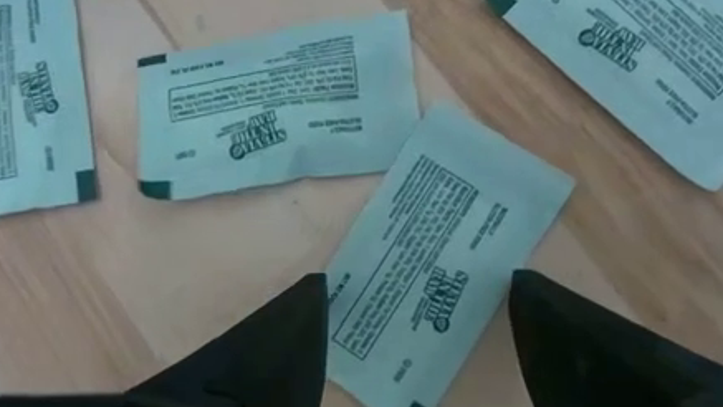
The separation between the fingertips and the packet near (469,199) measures 2.2 cm.
